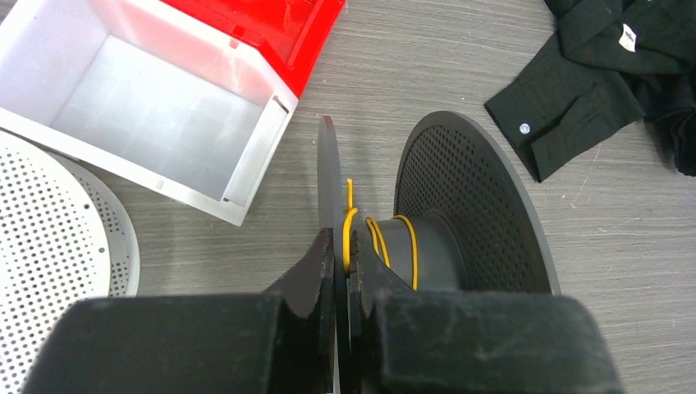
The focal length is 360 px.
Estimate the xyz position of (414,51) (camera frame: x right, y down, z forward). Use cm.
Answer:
(7.2, -16.0, 38.1)

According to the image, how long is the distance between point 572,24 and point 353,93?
0.289m

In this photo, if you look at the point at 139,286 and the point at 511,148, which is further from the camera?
the point at 511,148

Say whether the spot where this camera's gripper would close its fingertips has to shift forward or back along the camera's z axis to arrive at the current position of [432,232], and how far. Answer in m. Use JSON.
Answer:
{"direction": "forward", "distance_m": 0.035}

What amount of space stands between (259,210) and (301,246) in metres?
0.050

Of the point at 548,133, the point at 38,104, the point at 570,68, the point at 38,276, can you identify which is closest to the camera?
the point at 38,276

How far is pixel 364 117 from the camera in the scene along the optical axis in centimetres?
35.7

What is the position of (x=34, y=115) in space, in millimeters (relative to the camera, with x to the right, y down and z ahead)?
(-230, -62, 258)

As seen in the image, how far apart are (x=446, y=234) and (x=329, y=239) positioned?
0.248 ft

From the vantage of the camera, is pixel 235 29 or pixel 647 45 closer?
pixel 235 29

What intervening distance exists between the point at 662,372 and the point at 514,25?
448 mm

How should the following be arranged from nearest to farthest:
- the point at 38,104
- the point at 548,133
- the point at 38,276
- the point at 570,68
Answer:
the point at 38,276
the point at 38,104
the point at 548,133
the point at 570,68

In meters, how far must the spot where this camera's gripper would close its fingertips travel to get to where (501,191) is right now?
0.066

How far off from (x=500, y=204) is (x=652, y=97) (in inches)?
18.27

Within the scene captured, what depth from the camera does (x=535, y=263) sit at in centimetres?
12.0

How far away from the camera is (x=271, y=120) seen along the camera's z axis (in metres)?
0.292

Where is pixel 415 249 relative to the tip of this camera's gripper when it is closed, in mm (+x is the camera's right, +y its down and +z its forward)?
(36, 7, 28)

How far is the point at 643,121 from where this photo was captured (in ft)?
1.498

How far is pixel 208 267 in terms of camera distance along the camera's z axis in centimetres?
30.3

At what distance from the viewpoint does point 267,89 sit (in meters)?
0.288

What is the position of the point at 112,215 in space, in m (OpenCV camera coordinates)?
(-0.192, 0.013, 0.286)

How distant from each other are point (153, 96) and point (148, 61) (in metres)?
0.032

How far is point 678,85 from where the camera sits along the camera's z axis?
41.9 centimetres

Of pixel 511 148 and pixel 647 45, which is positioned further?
pixel 647 45

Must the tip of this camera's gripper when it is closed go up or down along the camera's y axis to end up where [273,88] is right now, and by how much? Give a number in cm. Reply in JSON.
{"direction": "up", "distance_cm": 10.7}

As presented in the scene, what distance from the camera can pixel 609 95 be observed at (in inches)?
17.16

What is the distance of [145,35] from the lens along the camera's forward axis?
0.920ft
